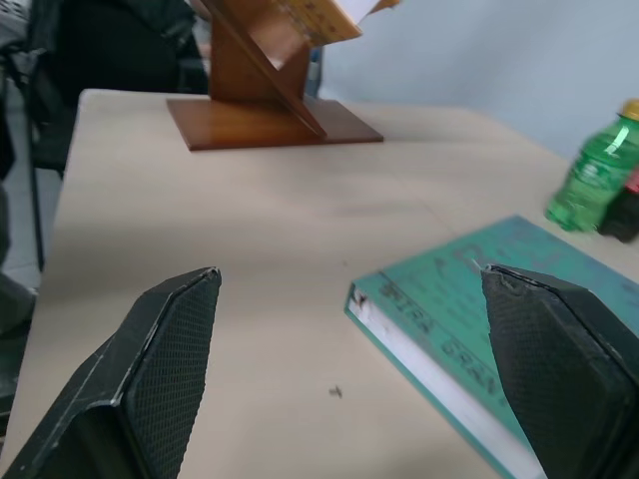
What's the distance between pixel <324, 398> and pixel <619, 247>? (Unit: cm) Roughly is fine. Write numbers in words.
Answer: forty-three centimetres
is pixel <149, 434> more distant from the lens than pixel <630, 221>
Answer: no
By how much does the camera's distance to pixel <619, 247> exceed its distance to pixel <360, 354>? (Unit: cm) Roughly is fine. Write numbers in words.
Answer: eighteen centimetres
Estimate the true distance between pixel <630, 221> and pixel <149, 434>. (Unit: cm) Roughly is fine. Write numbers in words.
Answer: fifty-six centimetres
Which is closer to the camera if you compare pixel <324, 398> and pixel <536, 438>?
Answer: pixel <536, 438>
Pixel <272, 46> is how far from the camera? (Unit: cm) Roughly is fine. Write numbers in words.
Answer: fifty centimetres
